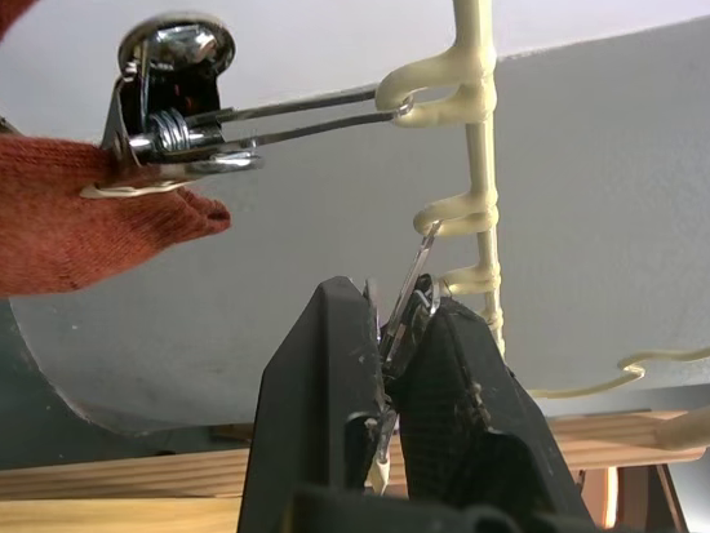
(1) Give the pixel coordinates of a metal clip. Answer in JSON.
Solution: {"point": [408, 302]}
